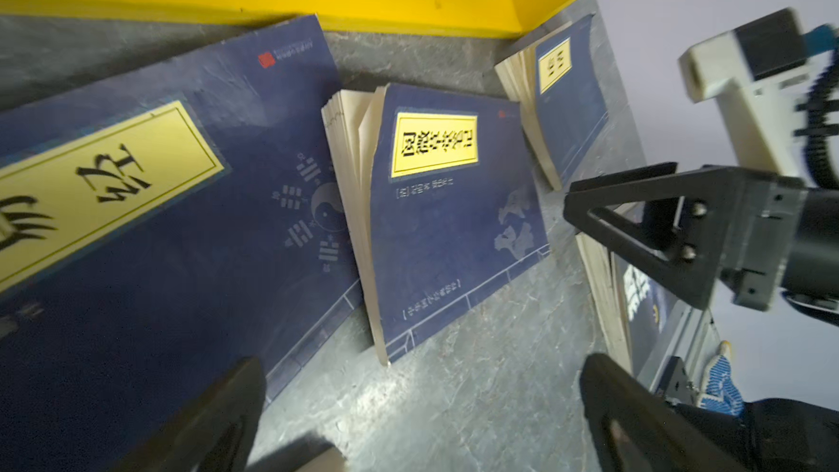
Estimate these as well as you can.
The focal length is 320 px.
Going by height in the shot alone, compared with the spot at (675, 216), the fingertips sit lower.
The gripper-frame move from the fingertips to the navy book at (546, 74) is 12.8 cm right, 4.4 cm up and 26.0 cm forward.
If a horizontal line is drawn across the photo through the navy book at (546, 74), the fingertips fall below it.
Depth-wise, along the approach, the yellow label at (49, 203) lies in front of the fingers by 3.2 cm.
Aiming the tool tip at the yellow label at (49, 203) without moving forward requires 11.8 cm left and 3.8 cm up.
